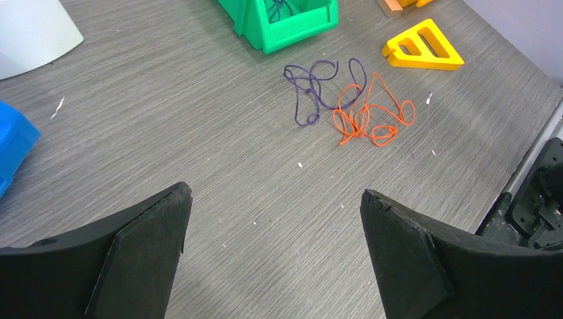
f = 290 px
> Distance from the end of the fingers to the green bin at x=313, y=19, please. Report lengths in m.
It measures 0.283 m.
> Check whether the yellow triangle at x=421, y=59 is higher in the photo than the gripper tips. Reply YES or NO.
YES.
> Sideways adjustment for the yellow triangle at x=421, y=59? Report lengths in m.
Maybe 0.209 m to the right.
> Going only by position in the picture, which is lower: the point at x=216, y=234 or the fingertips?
The point at x=216, y=234 is lower in the picture.
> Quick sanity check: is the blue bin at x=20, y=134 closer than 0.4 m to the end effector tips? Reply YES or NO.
YES
